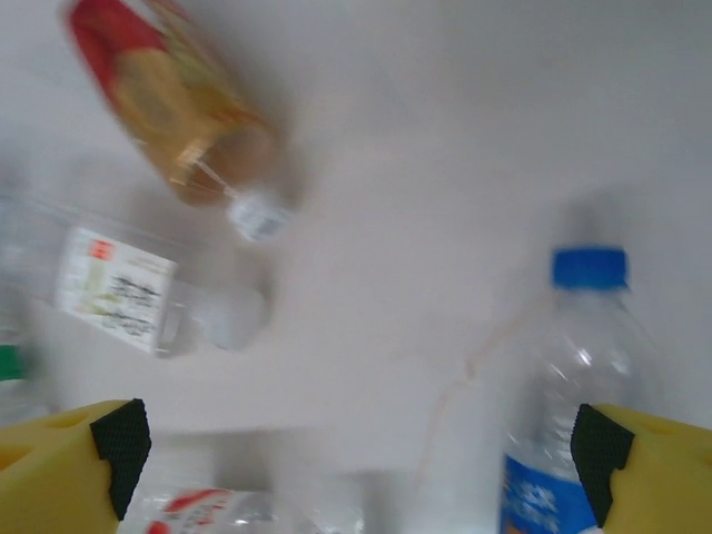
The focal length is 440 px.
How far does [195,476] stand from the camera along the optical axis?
290mm

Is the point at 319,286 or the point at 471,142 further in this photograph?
the point at 319,286

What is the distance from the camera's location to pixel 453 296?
23.6 cm

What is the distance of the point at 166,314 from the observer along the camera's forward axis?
0.25 m

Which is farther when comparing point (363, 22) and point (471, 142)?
point (363, 22)

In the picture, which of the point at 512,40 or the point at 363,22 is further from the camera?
the point at 363,22

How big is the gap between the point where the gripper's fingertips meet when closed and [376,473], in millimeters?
175

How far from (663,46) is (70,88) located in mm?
404

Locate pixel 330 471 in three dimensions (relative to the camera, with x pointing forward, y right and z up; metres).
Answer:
(0.257, -0.013, -0.120)

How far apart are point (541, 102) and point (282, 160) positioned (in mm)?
153

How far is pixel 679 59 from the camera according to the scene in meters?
0.20

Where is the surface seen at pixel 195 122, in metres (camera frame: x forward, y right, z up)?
(0.227, -0.083, 0.075)

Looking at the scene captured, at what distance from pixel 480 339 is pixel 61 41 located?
0.40 m

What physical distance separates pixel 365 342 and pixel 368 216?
7.3 cm

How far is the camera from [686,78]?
20.3cm

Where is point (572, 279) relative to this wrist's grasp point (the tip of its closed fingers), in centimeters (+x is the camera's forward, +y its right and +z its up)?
(8.9, 9.1, 2.8)

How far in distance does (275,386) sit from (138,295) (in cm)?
9.7

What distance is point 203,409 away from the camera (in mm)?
290

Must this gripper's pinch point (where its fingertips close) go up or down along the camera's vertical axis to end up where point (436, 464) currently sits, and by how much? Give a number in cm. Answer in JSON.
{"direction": "down", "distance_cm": 7.3}

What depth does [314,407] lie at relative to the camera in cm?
26.2

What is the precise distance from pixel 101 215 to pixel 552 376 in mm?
327

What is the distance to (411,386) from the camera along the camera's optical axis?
9.54 inches

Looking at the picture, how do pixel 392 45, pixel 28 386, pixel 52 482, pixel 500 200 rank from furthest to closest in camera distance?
pixel 28 386 → pixel 392 45 → pixel 500 200 → pixel 52 482

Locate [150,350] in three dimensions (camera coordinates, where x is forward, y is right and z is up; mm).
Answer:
(252, -118, -49)

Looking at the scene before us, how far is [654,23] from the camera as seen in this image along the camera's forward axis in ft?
0.68

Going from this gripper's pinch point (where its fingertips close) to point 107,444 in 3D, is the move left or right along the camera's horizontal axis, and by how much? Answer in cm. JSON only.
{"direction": "left", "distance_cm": 4.7}

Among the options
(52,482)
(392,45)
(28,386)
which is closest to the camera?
(52,482)
